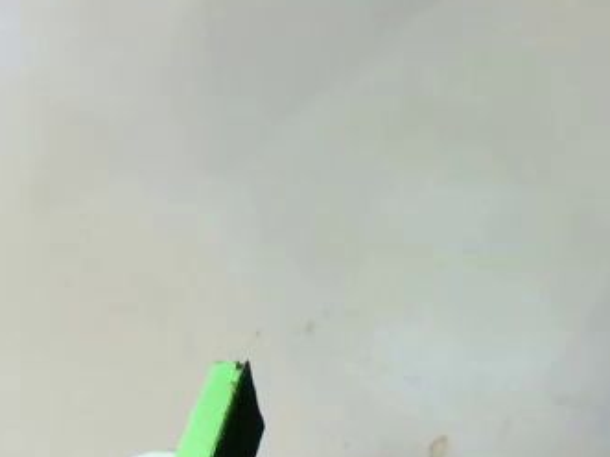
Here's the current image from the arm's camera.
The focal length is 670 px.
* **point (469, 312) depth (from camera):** 27 centimeters
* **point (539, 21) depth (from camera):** 30 centimeters
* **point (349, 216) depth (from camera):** 30 centimeters
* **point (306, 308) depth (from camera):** 30 centimeters
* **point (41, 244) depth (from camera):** 39 centimeters
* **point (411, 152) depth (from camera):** 30 centimeters
